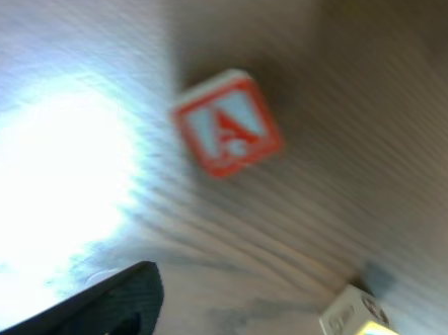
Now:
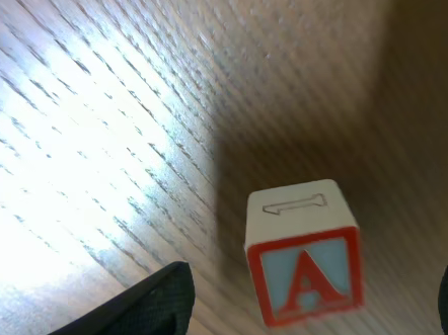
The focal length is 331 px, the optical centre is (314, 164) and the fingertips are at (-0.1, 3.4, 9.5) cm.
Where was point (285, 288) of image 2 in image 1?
[215, 141]
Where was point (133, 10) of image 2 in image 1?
out of view
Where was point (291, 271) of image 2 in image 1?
[212, 125]
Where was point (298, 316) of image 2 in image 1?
[234, 163]
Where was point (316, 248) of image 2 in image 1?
[225, 103]
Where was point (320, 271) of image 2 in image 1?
[236, 121]
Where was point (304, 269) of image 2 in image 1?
[223, 123]
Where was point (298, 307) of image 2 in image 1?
[230, 155]
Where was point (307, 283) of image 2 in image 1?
[230, 134]
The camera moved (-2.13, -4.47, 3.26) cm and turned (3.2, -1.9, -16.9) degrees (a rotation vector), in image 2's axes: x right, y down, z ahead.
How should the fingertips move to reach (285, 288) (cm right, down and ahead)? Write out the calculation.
Match in image 1: (215, 141)
Lens distortion: small
Without the rotation = (215, 141) rotated by (-3.2, 1.9, 16.9) degrees = (235, 134)
Shift in y = 134 - 288 = -154 px
Pixels from centre = 134 - 164 = -30 px
Depth = (focal length * move down - pixels from centre * move ahead) / shift = (331 * (-4.47) - (-30) * 3.26) / (-154) = (-1479.57 - (-97.8)) / (-154) = -1381.77 / (-154) = 9.0 cm
Right of the camera = (x - centre x) * depth / focal length = (285 - 314) * 9.0 / 331 = -0.8 cm
Down from the camera = (y - centre y) * depth / focal length = (288 - 164) * 9.0 / 331 = 3.4 cm
Offset = (right, down, depth) - fingertips = (-0.8, 3.4, 9.0) - (-0.1, 3.4, 9.5) = (-0.7, 0.0, -0.5) cm
Is that point where the fingertips would close? yes
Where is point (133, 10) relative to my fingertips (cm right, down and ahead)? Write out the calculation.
Match in image 1: out of view, so can't triangulate
Estimated depth ≈ 8.6 cm
Right of the camera ≈ -4.8 cm
Down from the camera ≈ -4.1 cm
Offset = (right, down, depth) - fingertips = (-4.8, -4.1, 8.6) - (-0.1, 3.4, 9.5) = (-4.7, -7.5, -0.9) cm
Is that point where the fingertips would close? no
